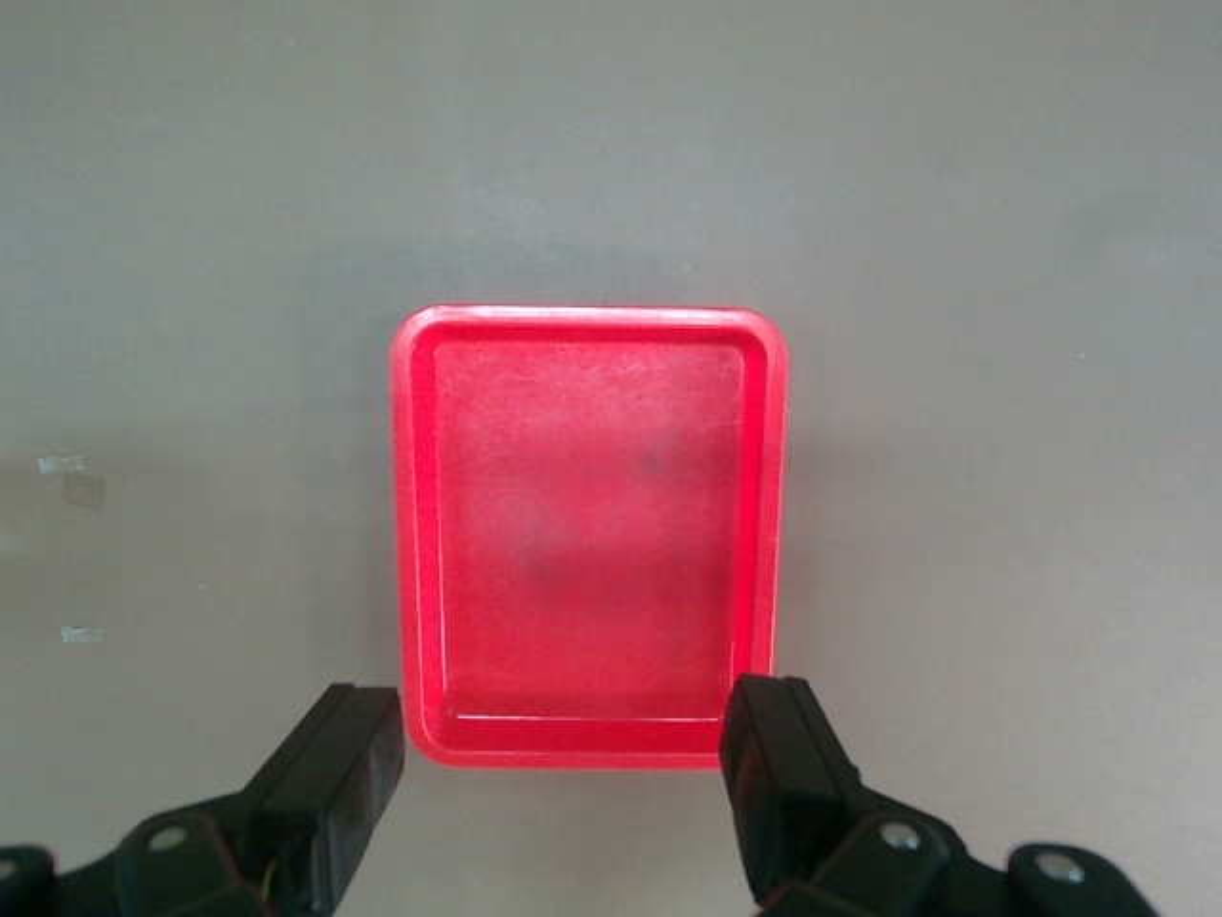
Grasp planning: width of the red tray? Round it.
26 cm
Estimate the camera's range to the red tray. Round it.
53 cm
